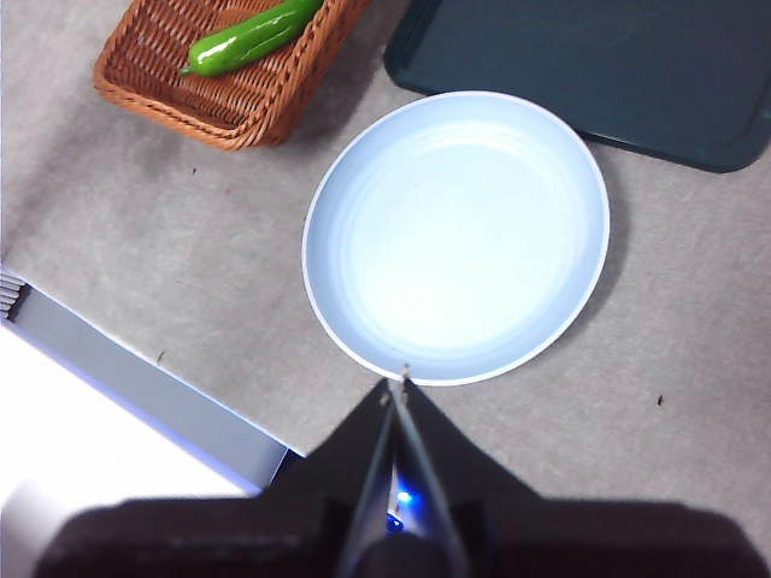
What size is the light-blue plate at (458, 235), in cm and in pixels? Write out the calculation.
Physical size ≈ 19.8 cm
Edges: (302, 239), (608, 239)
Apparent size = 608 - 302 = 306 px
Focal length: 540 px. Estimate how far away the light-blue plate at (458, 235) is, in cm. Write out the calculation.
Depth = focal length * physical size / apparent size = 540 * 19.8 / 306 = 34.9 cm
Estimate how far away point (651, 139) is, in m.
0.340
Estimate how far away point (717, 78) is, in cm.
33.7
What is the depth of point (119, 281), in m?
0.460
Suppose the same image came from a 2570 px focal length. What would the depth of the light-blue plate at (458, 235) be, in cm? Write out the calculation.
Depth = focal length * physical size / apparent size = 2570 * 19.8 / 306 = 166.3 cm
